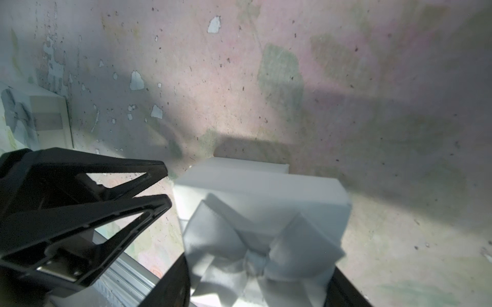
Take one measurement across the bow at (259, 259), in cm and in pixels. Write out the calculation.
True span ≈ 5.8 cm
Endpoints: (185, 250), (329, 268)
Span in pixels = sqrt((329 - 185)^2 + (268 - 250)^2) = 145 px
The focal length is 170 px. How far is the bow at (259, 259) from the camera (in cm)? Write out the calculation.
Depth = focal length * true span / span in pixels = 170 * 5.8 / 145 = 6.8 cm
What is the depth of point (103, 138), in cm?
22.0
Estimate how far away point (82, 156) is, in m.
0.128
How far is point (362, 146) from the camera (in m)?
0.115
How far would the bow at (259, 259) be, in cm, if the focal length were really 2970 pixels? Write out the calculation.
Depth = focal length * true span / span in pixels = 2970 * 5.8 / 145 = 118.8 cm
